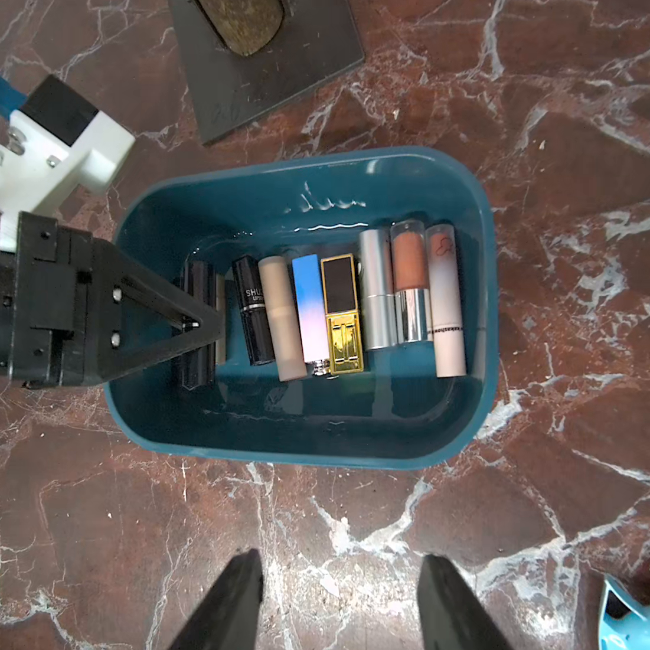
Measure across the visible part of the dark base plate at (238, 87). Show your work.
Physical size ≈ 15.0 cm
Opposite edges: (183, 67), (355, 26)
Apparent size = √((355 − 183)² + (67 − 26)²) = 177 px
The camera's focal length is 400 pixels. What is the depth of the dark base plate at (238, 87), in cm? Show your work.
Distance from the camera = focal length × physical size ÷ apparent size = 400 × 15.0 ÷ 177 = 33.9 cm
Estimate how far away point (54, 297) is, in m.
0.172
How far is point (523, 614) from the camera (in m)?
0.246
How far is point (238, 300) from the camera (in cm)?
31.4
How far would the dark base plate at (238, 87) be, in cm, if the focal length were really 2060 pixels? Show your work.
Distance from the camera = focal length × physical size ÷ apparent size = 2060 × 15.0 ÷ 177 = 174.6 cm
